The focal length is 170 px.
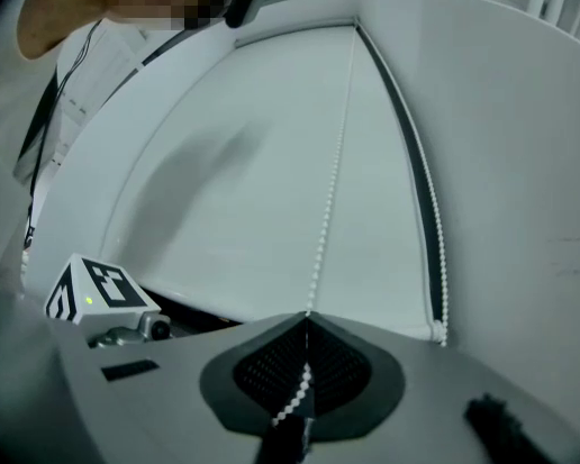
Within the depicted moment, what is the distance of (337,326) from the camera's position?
0.282ft

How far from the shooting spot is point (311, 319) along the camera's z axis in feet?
0.317

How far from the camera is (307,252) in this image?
21.8cm

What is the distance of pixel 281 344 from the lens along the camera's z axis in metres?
0.083

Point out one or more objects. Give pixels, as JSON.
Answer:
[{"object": "bead chain", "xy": [331, 200]}]
